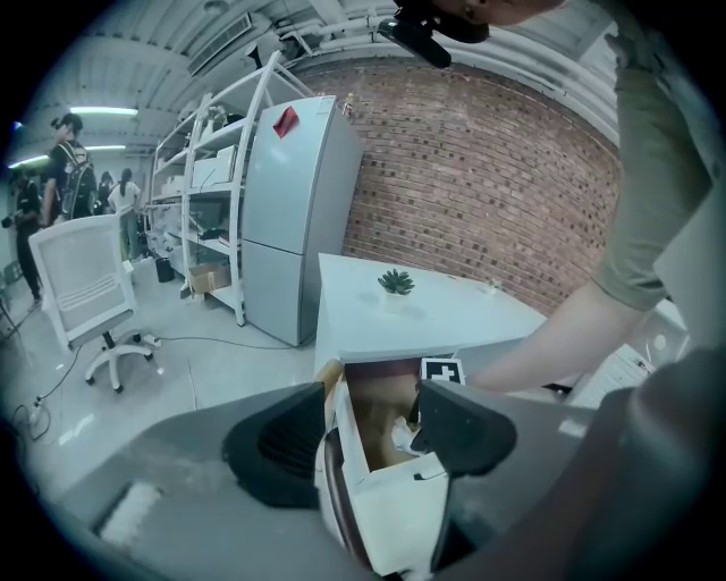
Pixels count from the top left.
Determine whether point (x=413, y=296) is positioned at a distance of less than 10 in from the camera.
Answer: No
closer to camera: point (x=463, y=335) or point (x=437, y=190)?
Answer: Point (x=463, y=335)
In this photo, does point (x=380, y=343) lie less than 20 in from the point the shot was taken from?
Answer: Yes
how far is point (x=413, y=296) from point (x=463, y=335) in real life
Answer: 7.3 in
